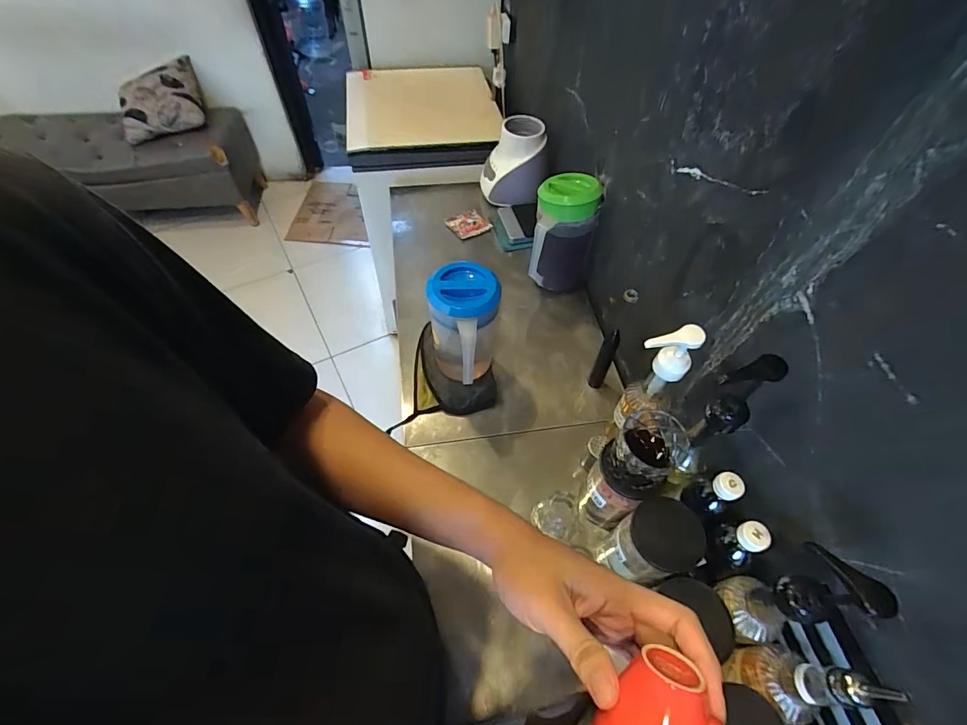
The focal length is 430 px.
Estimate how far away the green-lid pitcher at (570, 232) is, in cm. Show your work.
Edge pixels: (574, 172), (551, 292)
Physical size ≈ 27.4 cm
Apparent size = sqrt((574 - 551)^2 + (292 - 172)^2) = 122 px
Depth = focal length * physical size / apparent size = 430 * 27.4 / 122 = 96.6 cm
